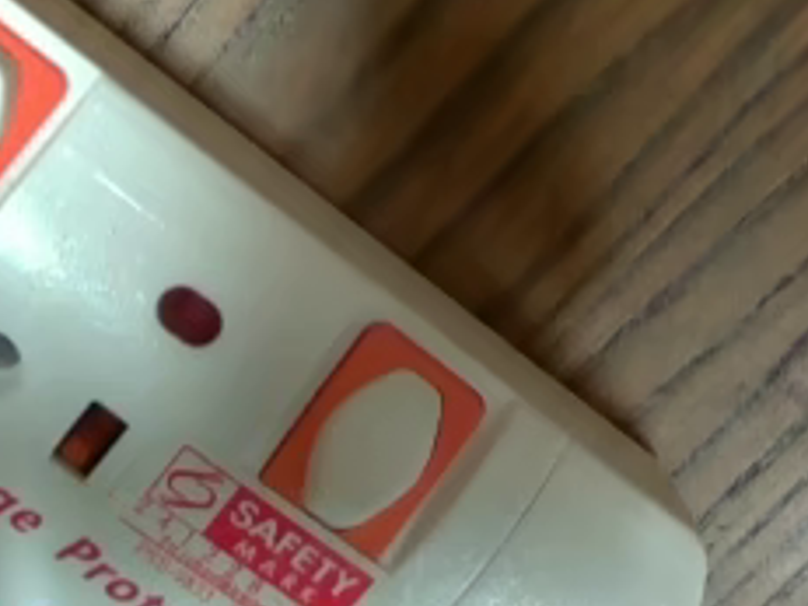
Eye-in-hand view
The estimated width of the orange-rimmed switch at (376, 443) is 1.5cm.
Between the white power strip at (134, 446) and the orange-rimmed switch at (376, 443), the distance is 2.5cm.
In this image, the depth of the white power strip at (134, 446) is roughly 11.7cm.
